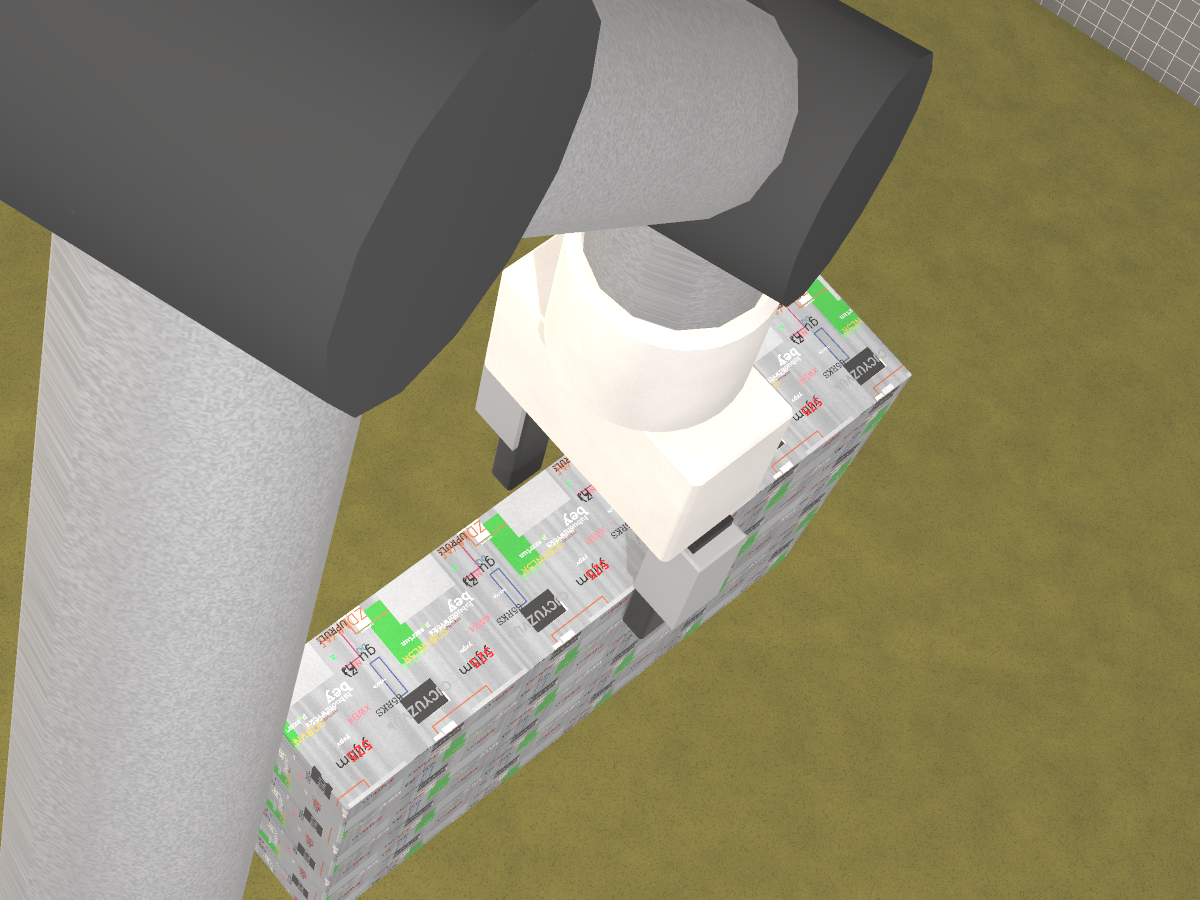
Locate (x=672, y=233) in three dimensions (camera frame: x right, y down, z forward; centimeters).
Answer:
(1.9, -5.6, 56.2)

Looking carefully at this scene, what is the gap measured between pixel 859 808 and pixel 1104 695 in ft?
1.16

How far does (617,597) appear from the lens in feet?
2.59

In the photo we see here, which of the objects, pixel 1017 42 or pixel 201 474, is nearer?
pixel 201 474

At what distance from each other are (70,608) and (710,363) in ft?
0.88

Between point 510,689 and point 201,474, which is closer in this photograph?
point 201,474

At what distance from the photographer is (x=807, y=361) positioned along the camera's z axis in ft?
2.76

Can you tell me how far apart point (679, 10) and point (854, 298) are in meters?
2.30

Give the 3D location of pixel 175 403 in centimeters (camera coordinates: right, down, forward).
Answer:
(-6.8, -0.7, 35.2)

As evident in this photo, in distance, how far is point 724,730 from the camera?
2.28 metres

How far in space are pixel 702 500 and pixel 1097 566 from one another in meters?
1.95

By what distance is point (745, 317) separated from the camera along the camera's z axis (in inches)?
24.51

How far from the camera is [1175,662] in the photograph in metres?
2.48

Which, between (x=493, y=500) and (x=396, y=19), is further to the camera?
(x=493, y=500)

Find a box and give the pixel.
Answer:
(529, 628)

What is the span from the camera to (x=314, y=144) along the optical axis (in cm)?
29.8

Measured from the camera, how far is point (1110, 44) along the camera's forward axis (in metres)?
3.20

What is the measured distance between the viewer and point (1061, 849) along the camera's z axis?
2278 mm
